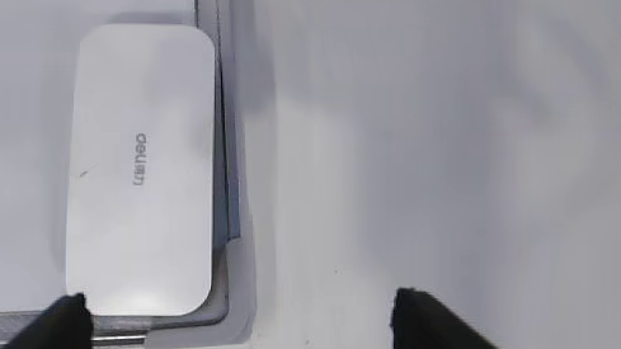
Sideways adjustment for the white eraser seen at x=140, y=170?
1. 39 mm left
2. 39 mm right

1

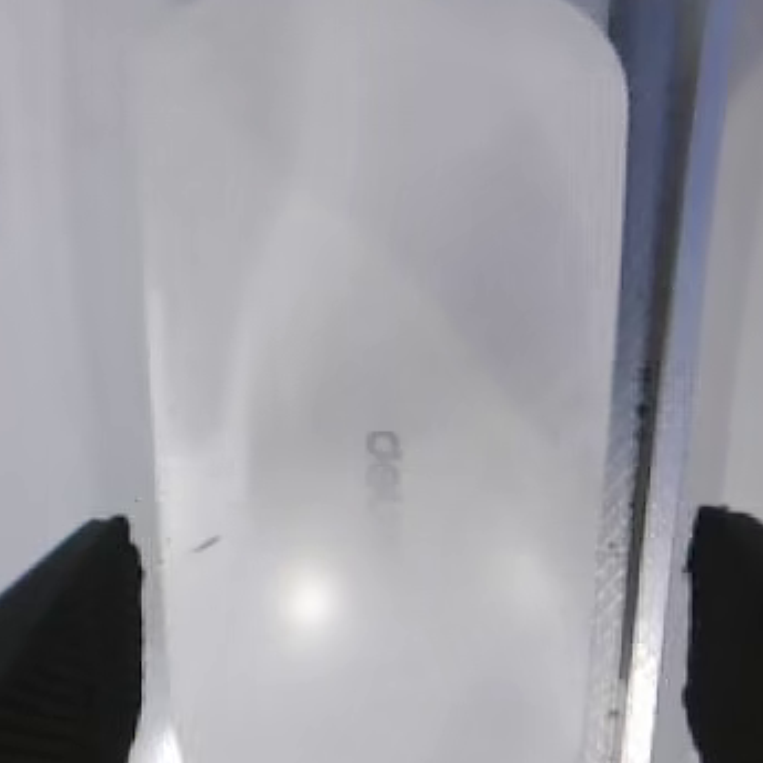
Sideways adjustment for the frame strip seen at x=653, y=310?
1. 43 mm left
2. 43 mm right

2

